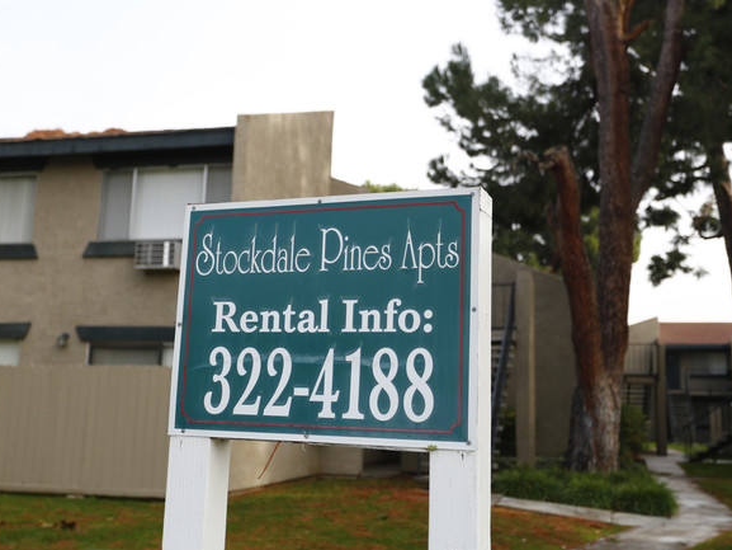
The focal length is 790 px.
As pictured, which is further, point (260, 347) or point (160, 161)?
point (160, 161)

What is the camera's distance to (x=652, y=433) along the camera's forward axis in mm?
33340

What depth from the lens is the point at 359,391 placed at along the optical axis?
3.60 metres

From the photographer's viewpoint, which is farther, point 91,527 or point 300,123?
point 300,123

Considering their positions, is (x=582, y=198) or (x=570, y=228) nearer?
(x=570, y=228)

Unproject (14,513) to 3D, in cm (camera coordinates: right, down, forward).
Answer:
(-423, 287, 967)

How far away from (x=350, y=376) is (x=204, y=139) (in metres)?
10.5

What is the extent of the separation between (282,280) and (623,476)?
10.5 metres

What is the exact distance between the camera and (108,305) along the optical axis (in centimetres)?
1372

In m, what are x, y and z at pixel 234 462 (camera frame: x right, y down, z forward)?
(-1.98, 2.82, 12.00)

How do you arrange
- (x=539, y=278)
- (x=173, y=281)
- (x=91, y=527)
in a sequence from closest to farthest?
(x=91, y=527) → (x=173, y=281) → (x=539, y=278)

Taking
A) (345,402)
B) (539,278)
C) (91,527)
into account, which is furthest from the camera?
(539,278)

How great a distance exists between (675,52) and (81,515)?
13103mm

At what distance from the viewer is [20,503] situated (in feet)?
34.6

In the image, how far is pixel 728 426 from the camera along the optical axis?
78.0 feet

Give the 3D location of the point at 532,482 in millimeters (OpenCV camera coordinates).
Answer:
(2552, 3175, 12151)

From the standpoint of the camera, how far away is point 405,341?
3.58 metres

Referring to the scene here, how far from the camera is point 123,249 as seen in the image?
13742 millimetres

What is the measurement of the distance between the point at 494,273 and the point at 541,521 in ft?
29.1

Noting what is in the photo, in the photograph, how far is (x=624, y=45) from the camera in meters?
14.7

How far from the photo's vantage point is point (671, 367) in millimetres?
42839

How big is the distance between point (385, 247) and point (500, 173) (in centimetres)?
1498

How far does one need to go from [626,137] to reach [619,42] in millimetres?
1802
